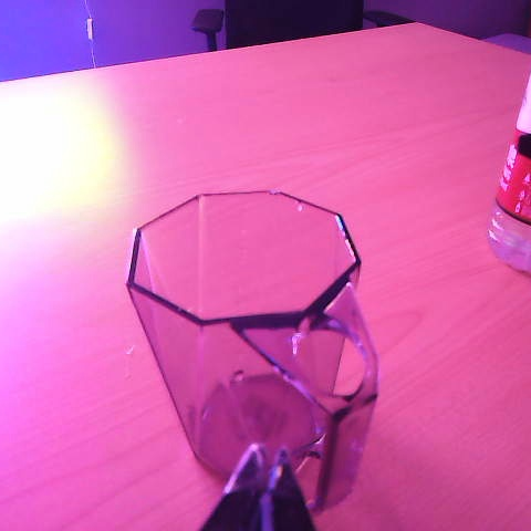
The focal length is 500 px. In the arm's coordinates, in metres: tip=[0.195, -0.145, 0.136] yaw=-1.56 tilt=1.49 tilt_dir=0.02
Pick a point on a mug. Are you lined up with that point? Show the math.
Mug: pixel (256, 321)
Spot straight below the gripper: below the image
Offset right in the image ≈ -0.010 m
Offset up in the image ≈ 0.055 m
Image right, in the arm's axes = (cos(yaw), sin(yaw)) = (cos(-1.56), sin(-1.56)) = (0.011, -1.000)
Image up, in the arm's axes = (-sin(yaw), cos(yaw)) = (1.000, 0.011)
Move = offset right · image right + offset up · image up = -0.010 · (0.011, -1.000) + 0.055 · (1.000, 0.011) = (0.055, 0.011) m
Goal = tip + move = (0.195, -0.145) + (0.055, 0.011) = (0.250, -0.134) m
Length of the move = √(0.055² + 0.011²) = 0.056 m
Lined up (within 0.02 m)? 0.056 ≥ 0.02, so no
